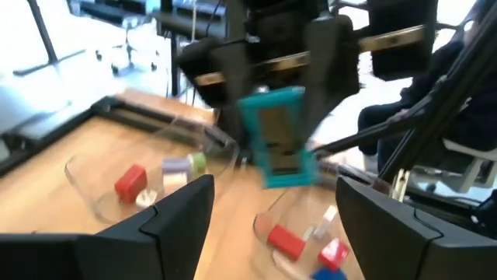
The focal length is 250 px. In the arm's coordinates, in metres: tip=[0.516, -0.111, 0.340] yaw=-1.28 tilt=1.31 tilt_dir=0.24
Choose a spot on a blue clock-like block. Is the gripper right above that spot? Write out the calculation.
Blue clock-like block: at (283, 97)
Going straight down, the gripper lands: below the picture
Error right in the picture ≈ 0.005 m
Error up in the picture ≈ 0.056 m
Picture right, in the arm's axes = (cos(yaw), sin(yaw)) = (cos(-1.28), sin(-1.28)) = (0.287, -0.958)
Picture up, in the arm's axes = (-sin(yaw), cos(yaw)) = (0.958, 0.287)
Move = error right × picture right + error up × picture up = 0.005 × (0.287, -0.958) + 0.056 × (0.958, 0.287) = (0.055, 0.011) m
Goal = tip + move = (0.516, -0.111) + (0.055, 0.011) = (0.571, -0.100) m
Distance to move = √(0.055² + 0.011²) = 0.056 m
Lined up (within 0.02 m)? 0.056 ≥ 0.02, so no
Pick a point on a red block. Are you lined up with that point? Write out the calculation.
Red block: at (285, 241)
Going straight down, the gripper lands: below the picture
Error right in the picture ≈ 0.108 m
Error up in the picture ≈ 0.182 m
Picture right, in the arm's axes = (cos(yaw), sin(yaw)) = (cos(-1.28), sin(-1.28)) = (0.287, -0.958)
Picture up, in the arm's axes = (-sin(yaw), cos(yaw)) = (0.958, 0.287)
Move = error right × picture right + error up × picture up = 0.108 × (0.287, -0.958) + 0.182 × (0.958, 0.287) = (0.205, -0.051) m
Goal = tip + move = (0.516, -0.111) + (0.205, -0.051) = (0.721, -0.162) m
Distance to move = √(0.205² + (-0.051)²) = 0.211 m
Lined up (within 0.02 m)? 0.211 ≥ 0.02, so no
